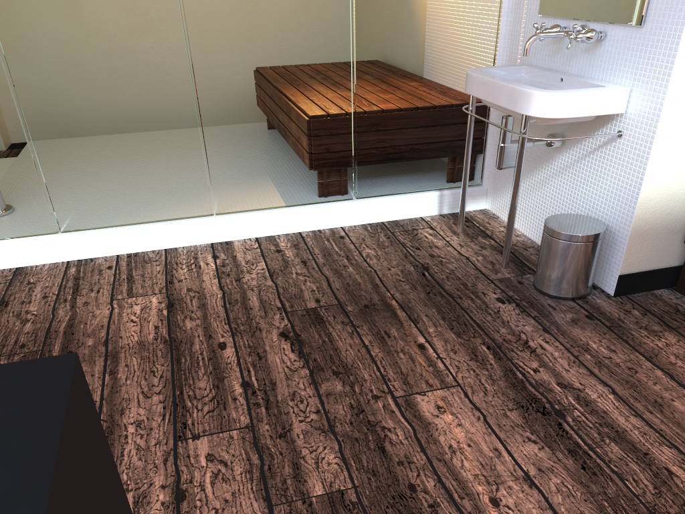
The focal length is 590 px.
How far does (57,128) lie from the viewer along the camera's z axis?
2408mm

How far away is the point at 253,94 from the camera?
255 cm

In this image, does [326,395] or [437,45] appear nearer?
[326,395]

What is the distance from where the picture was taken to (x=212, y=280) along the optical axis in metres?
2.48

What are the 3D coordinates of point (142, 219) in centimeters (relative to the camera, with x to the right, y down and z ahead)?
(-91, -28, 269)

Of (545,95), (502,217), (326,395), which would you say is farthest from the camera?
(502,217)

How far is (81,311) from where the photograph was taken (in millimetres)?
2270

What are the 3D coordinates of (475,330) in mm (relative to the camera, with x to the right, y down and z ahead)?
(471, 177, 2090)

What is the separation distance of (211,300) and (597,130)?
1.60m

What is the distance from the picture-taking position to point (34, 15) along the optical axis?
2207 mm

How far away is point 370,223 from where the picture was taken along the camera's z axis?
2.98m

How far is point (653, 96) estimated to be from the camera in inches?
76.2

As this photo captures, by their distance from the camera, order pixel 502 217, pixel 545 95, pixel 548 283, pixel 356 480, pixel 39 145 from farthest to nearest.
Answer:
1. pixel 502 217
2. pixel 39 145
3. pixel 548 283
4. pixel 545 95
5. pixel 356 480

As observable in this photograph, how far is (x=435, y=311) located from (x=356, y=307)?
0.97 ft

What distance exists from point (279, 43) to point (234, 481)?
180 cm

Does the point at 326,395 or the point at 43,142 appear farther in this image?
the point at 43,142

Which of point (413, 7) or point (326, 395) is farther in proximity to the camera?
point (413, 7)

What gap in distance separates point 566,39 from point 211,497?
2.08 metres

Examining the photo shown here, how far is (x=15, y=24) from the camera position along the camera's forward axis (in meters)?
2.20

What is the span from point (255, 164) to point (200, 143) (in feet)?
0.85

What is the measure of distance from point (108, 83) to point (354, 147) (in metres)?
1.11

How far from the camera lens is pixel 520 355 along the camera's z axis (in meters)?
1.96

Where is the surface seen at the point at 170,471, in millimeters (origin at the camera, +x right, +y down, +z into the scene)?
(-450, 498, 1549)
